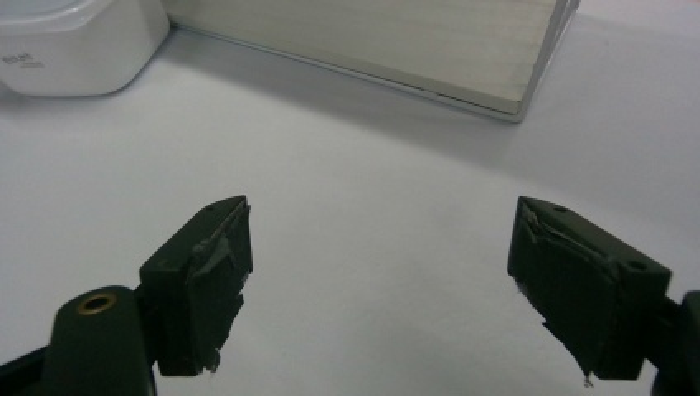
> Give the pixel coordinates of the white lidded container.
column 78, row 51
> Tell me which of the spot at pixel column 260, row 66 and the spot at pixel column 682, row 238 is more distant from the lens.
The spot at pixel column 260, row 66
